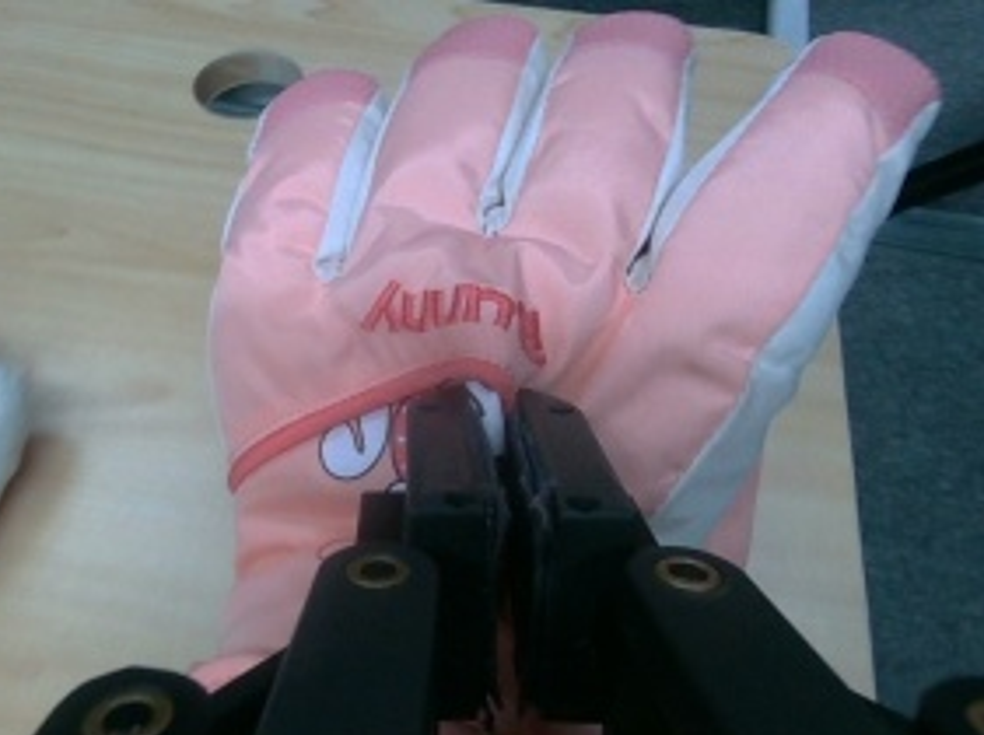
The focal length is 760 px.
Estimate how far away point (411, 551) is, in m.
0.076
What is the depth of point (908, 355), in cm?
101.4
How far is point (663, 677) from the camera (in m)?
0.064
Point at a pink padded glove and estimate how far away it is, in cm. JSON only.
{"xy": [555, 306], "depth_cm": 13.2}
